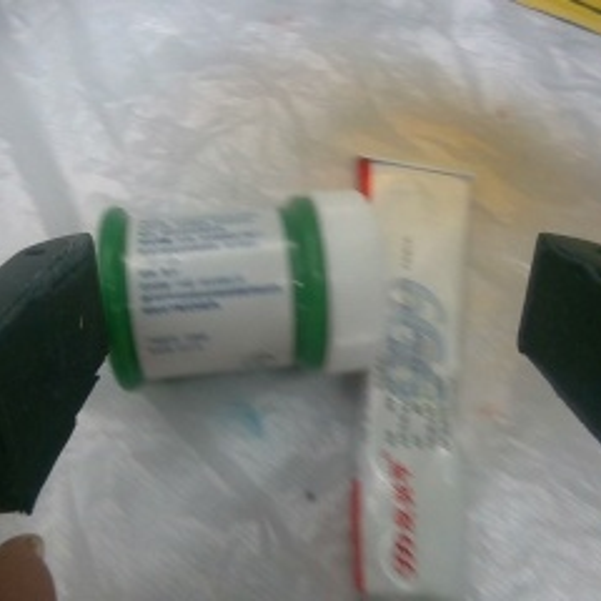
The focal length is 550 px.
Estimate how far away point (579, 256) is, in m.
0.09
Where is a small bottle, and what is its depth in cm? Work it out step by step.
Position in the image: (244, 289)
Opposite edges: (104, 300), (381, 278)
Apparent span = √((381 - 104)² + (300 - 278)²) = 278 px
Actual span ≈ 5.3 cm
Distance from the camera = focal length · actual span / apparent span = 550 · 5.3 / 278 = 10.5 cm
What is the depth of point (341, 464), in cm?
12.5
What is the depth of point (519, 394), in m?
0.14
